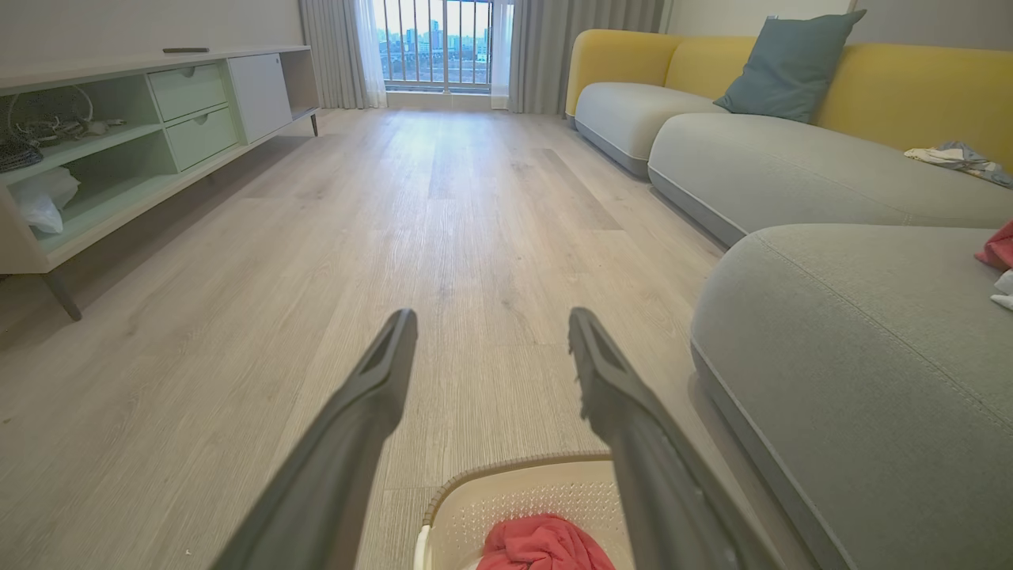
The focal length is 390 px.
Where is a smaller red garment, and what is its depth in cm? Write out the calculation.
Pixel: (540, 543)
Edges: (485, 542), (594, 542)
Apparent size = 594 - 485 = 109 px
Real size ≈ 13.4 cm
Depth = focal length · real size / apparent size = 390 · 13.4 / 109 = 47.9 cm
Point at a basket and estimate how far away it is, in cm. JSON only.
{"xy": [560, 485], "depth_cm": 46.9}
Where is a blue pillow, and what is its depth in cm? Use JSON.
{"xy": [779, 88], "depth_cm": 151.5}
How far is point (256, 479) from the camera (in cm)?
56.6
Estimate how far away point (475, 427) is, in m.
0.666
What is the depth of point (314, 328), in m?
0.872
